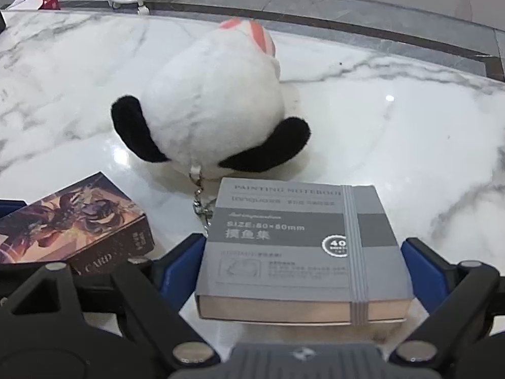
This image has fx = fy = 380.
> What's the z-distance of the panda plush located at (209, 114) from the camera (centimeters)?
18.9 cm or so.
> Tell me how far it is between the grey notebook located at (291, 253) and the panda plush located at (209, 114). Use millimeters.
They're about 90 mm apart.
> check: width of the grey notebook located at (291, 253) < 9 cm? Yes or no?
Yes
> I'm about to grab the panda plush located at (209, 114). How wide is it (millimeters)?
It measures about 88 mm.
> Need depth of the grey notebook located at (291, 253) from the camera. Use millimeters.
133 mm.
